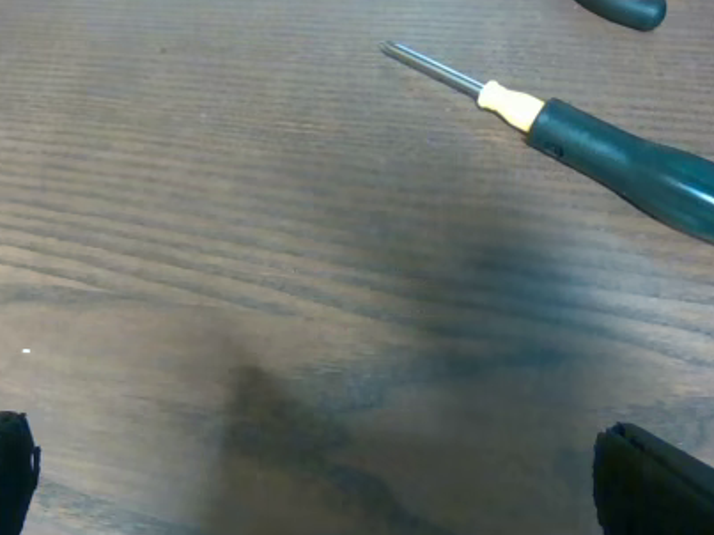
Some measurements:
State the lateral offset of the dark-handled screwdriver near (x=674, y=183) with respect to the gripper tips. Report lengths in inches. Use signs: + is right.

4.4

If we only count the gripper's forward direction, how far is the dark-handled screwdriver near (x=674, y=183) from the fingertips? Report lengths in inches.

3.9

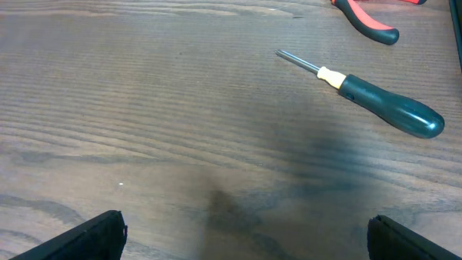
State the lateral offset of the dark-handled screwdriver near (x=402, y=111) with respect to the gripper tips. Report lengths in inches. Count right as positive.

4.4

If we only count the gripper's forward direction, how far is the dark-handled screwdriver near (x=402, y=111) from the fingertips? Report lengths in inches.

3.9

